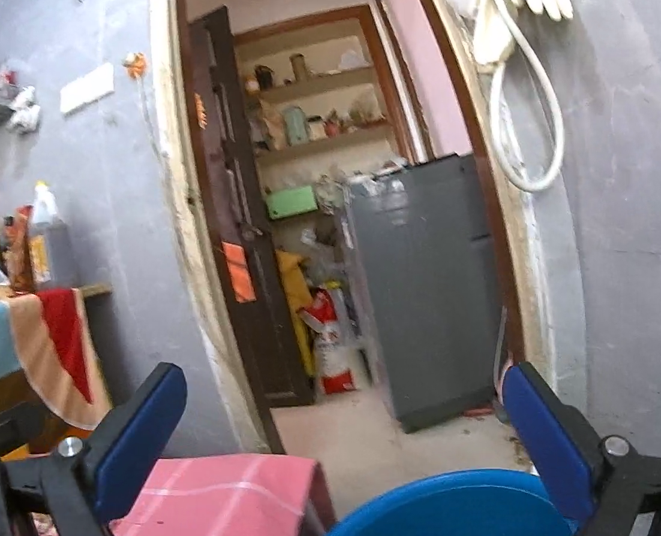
- If you measured from the camera, would the spot at pixel column 522, row 156 or the grey appliance at column 418, row 290 be closer?
- the spot at pixel column 522, row 156
- How far back from the lens is the open doorway at column 287, row 182?
- 198.1 centimetres
- How far into the scene is the spot at pixel column 426, row 110, counting from the camera?
- 162.4 centimetres
- Which one is deeper in the image, the spot at pixel column 209, row 295 or the spot at pixel column 433, row 514?
- the spot at pixel column 209, row 295
- How much distance separates the camera from the white hose at column 523, row 110?
- 66.9 centimetres
- How far is the spot at pixel column 424, row 488 from where the picture was taken?
- 34.4 centimetres
- In terms of distance from the camera, does the spot at pixel column 613, row 39 exceed the spot at pixel column 586, row 202? Yes or no?
- no
- Estimate, in the real 3D scene, the distance from the spot at pixel column 424, row 488 to the open doorway at column 287, row 182.
- 181.9 centimetres
